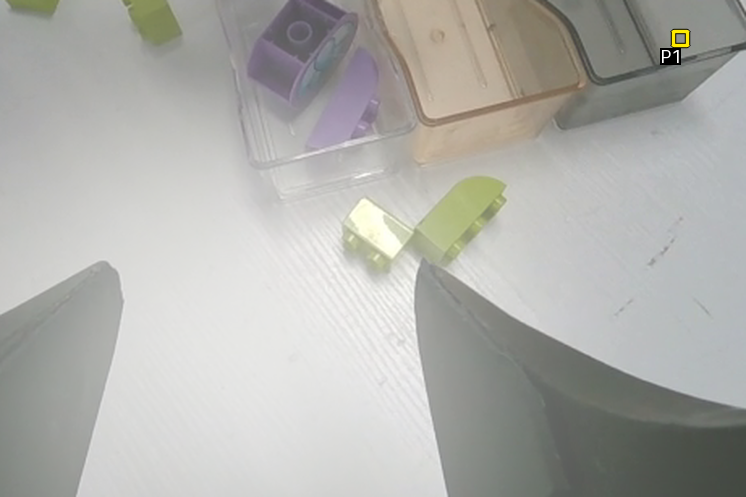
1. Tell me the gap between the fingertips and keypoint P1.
31.3 cm
